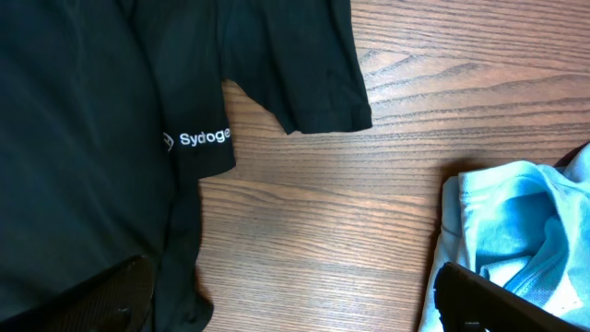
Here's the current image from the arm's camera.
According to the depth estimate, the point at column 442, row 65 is 24.5cm from the camera.
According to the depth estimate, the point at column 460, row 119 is 25.3cm from the camera.
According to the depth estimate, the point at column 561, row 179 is 24.1cm from the camera.
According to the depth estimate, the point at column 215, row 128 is 23.9cm from the camera.
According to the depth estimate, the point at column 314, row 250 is 27.9cm from the camera.
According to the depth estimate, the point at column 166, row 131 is 24.1cm from the camera.
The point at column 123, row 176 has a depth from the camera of 22.9cm.
